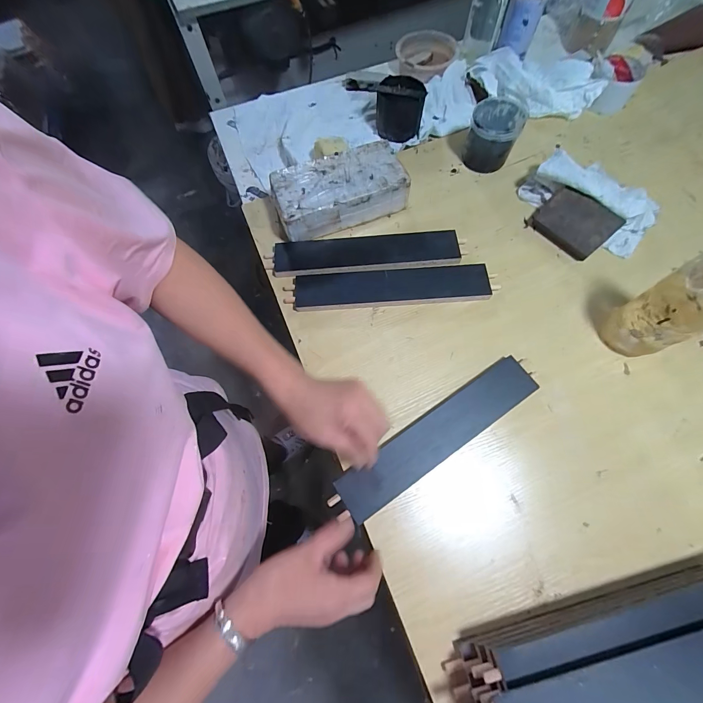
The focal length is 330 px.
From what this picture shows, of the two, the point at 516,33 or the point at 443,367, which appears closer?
the point at 443,367

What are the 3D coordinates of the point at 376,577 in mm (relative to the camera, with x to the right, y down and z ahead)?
(25, 228, 346)

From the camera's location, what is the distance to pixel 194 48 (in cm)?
85.7

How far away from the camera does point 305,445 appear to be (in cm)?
122.1

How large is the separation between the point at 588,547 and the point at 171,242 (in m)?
0.57

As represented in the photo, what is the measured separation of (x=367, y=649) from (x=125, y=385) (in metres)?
1.23

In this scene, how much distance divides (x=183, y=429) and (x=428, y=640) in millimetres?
338

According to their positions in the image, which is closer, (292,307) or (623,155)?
(292,307)

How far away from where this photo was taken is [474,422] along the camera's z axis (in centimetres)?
42.8

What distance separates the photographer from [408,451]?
1.375 ft

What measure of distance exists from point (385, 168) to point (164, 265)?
0.35 m

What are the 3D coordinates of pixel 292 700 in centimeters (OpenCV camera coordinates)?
(-17.8, 104.8, 103.4)

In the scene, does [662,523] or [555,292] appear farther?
[555,292]

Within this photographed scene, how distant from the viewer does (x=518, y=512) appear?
40.3 cm

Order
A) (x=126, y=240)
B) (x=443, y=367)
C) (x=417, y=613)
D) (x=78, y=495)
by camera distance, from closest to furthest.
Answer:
(x=78, y=495)
(x=126, y=240)
(x=417, y=613)
(x=443, y=367)

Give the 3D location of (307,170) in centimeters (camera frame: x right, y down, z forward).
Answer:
(-6.8, -28.1, 50.6)

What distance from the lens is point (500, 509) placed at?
40.4 centimetres

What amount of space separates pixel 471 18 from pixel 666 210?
0.54 m

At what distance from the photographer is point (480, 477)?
411 mm

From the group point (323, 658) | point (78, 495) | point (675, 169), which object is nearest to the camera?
point (78, 495)

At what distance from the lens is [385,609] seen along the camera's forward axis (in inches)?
42.45

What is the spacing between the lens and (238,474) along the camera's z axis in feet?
1.25

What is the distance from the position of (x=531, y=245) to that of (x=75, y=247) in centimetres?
57.9
